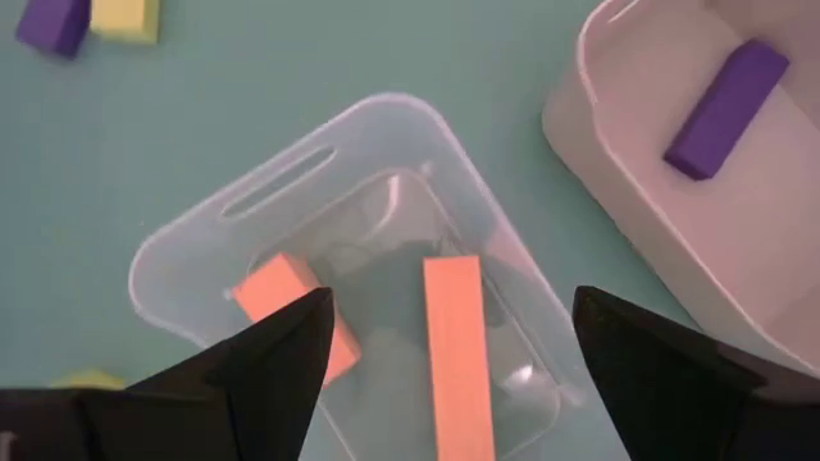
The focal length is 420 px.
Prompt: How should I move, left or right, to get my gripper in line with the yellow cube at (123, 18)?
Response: For the yellow cube at (123, 18), it's left.

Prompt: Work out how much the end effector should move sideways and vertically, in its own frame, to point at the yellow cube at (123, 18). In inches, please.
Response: Move 6.8 inches to the left and 3.5 inches up.

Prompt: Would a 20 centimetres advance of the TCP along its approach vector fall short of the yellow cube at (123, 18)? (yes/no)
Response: No

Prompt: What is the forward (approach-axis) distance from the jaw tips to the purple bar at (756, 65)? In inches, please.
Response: 5.8 inches ahead.

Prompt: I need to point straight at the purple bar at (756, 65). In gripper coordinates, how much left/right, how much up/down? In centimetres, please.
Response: The sideways and vertical offset from the gripper's axis to the purple bar at (756, 65) is 17.8 centimetres to the right and 6.2 centimetres up.

